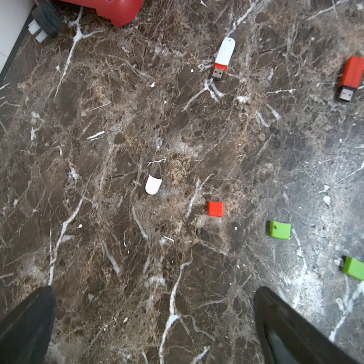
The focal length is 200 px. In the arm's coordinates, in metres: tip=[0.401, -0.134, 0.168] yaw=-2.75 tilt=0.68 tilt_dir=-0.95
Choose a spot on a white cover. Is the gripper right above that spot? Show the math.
White cover: at (153, 185)
Where the gripper would land: (176, 252)
Offset right in the image ≈ -0.027 m
Offset up in the image ≈ 0.077 m
Image right, in the arm's axes = (cos(yaw), sin(yaw)) = (cos(-2.75), sin(-2.75)) = (-0.924, -0.382)
Image up, in the arm's axes = (-sin(yaw), cos(yaw)) = (0.382, -0.924)
Move = offset right × image right + offset up × image up = -0.027 × (-0.924, -0.382) + 0.077 × (0.382, -0.924) = (0.054, -0.061) m
Goal = tip + move = (0.401, -0.134) + (0.054, -0.061) = (0.455, -0.195) m
Distance to move = √(0.054² + (-0.061)²) = 0.081 m
Lined up (within 0.02 m)? 0.081 ≥ 0.02, so no
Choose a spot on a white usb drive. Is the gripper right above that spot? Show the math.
White usb drive: at (223, 58)
Where the gripper would land: (176, 252)
Offset right in the image ≈ 0.068 m
Offset up in the image ≈ 0.233 m
Image right, in the arm's axes = (cos(yaw), sin(yaw)) = (cos(-2.75), sin(-2.75)) = (-0.924, -0.382)
Image up, in the arm's axes = (-sin(yaw), cos(yaw)) = (0.382, -0.924)
Move = offset right × image right + offset up × image up = 0.068 × (-0.924, -0.382) + 0.233 × (0.382, -0.924) = (0.026, -0.241) m
Goal = tip + move = (0.401, -0.134) + (0.026, -0.241) = (0.427, -0.375) m
Distance to move = √(0.026² + (-0.241)²) = 0.242 m
Lined up (within 0.02 m)? 0.242 ≥ 0.02, so no
